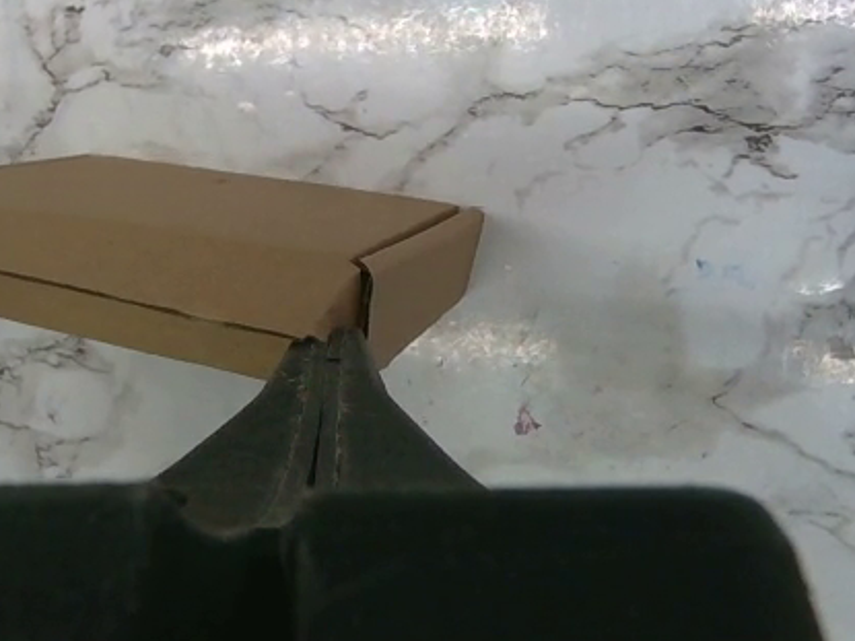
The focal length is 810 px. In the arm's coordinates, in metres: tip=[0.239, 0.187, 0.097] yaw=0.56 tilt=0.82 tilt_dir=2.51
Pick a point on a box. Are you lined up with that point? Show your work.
Box: at (211, 268)
Going straight down, the gripper lands at: (397, 312)
Gap right in the image ≈ -0.028 m
Gap up in the image ≈ 0.013 m
Image right, in the arm's axes = (cos(yaw), sin(yaw)) = (cos(0.56), sin(0.56)) = (0.847, 0.531)
Image up, in the arm's axes = (-sin(yaw), cos(yaw)) = (-0.531, 0.847)
Move = gap right × image right + gap up × image up = -0.028 × (0.847, 0.531) + 0.013 × (-0.531, 0.847) = (-0.031, -0.004) m
Target = tip + move = (0.239, 0.187) + (-0.031, -0.004) = (0.208, 0.183) m
Distance to move = √((-0.031)² + (-0.004)²) = 0.031 m
Lined up (within 0.02 m)? 0.031 ≥ 0.02, so no
